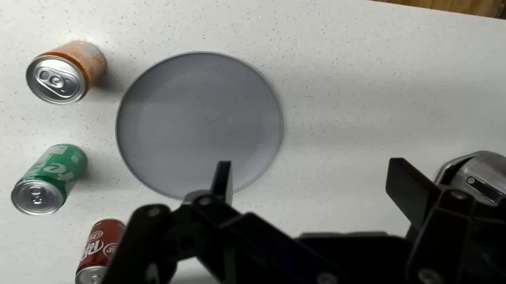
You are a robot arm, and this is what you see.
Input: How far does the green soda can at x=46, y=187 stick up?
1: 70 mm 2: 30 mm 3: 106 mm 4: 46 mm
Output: 3: 106 mm
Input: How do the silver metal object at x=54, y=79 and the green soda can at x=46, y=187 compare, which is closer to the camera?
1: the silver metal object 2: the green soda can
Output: 1: the silver metal object
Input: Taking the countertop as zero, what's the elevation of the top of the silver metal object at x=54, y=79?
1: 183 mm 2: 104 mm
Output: 2: 104 mm
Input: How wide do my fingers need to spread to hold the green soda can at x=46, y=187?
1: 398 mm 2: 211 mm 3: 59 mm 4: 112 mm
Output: 3: 59 mm
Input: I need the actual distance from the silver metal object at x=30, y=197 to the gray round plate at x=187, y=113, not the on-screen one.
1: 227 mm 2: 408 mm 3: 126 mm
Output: 1: 227 mm
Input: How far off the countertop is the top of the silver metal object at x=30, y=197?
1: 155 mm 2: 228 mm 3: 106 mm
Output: 3: 106 mm
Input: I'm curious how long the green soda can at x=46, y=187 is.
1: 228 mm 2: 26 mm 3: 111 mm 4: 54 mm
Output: 3: 111 mm
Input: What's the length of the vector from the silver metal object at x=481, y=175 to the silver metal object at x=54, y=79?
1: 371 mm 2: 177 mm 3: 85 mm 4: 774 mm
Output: 4: 774 mm
